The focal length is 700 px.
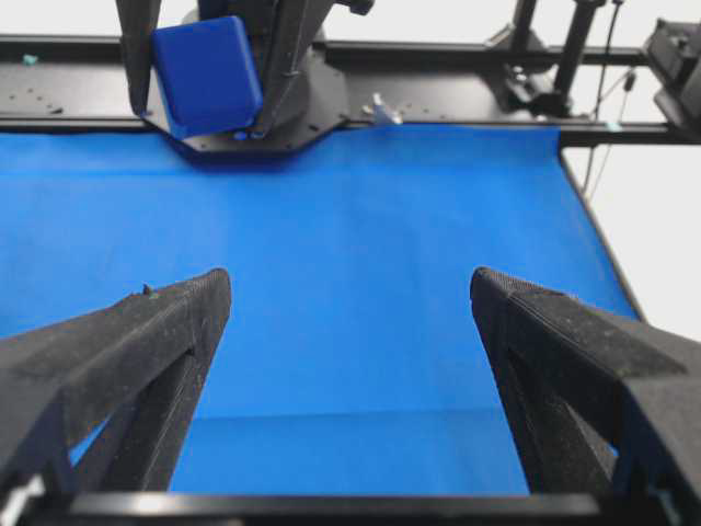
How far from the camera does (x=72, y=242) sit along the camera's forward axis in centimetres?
57.9

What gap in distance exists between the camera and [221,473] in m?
0.441

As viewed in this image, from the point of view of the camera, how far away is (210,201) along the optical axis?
0.625 metres

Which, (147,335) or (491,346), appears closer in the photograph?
(147,335)

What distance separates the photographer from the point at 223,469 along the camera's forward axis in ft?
1.455

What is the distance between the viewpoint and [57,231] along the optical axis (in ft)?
1.924

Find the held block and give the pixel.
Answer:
(205, 76)

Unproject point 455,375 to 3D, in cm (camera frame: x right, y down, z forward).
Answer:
(8.4, 8.5, 50.9)

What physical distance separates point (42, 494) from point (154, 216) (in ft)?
1.764

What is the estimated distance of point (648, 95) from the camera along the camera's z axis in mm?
815

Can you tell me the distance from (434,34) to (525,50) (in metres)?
0.134

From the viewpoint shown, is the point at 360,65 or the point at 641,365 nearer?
the point at 641,365

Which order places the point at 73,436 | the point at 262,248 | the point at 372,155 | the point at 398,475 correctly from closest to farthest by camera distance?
the point at 73,436
the point at 398,475
the point at 262,248
the point at 372,155

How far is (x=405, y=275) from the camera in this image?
57.7cm

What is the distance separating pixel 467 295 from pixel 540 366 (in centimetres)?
45.0

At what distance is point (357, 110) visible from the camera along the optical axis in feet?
2.439

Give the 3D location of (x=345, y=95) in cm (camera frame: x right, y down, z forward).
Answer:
(0.6, -16.8, 71.9)

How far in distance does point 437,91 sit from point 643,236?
282mm
